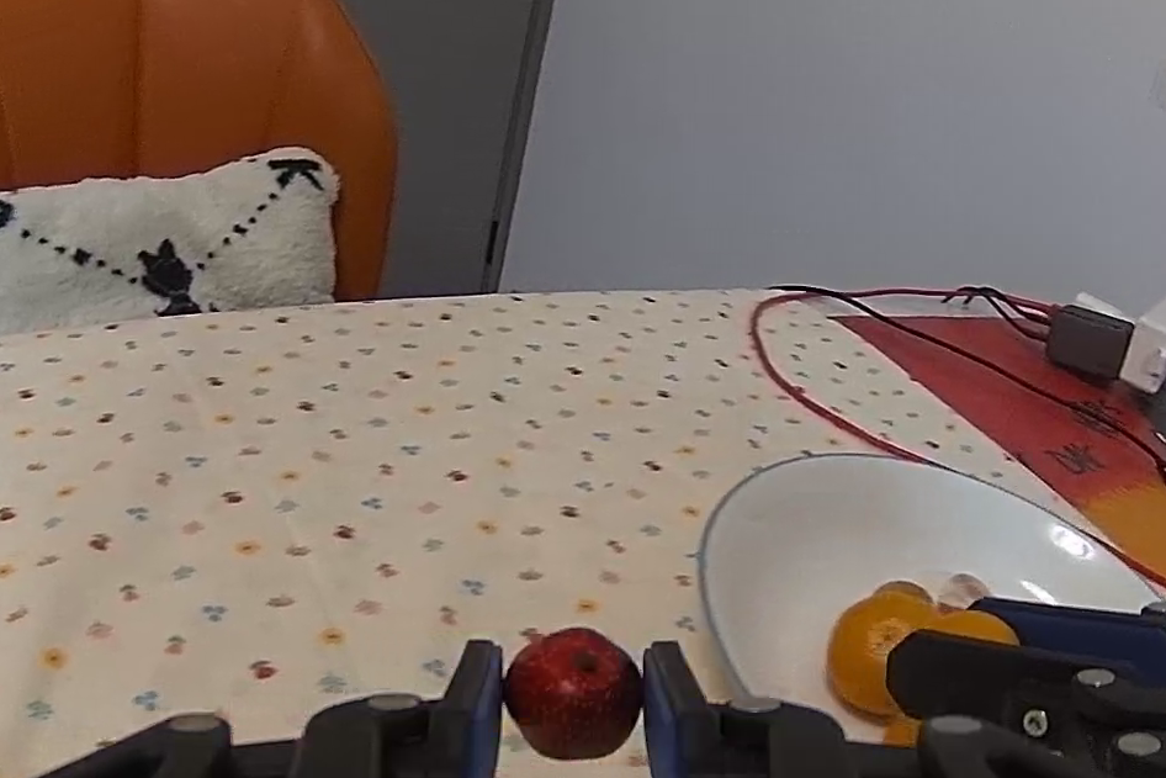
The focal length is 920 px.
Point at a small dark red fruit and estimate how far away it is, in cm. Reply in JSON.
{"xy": [572, 689], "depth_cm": 13.8}
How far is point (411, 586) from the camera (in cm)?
30.7
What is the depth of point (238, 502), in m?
0.326
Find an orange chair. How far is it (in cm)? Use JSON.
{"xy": [144, 115], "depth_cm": 75.8}
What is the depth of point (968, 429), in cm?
50.1
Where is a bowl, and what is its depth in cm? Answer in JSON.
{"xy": [836, 522], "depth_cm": 35.1}
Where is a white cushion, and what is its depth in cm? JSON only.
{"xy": [85, 265], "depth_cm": 64.3}
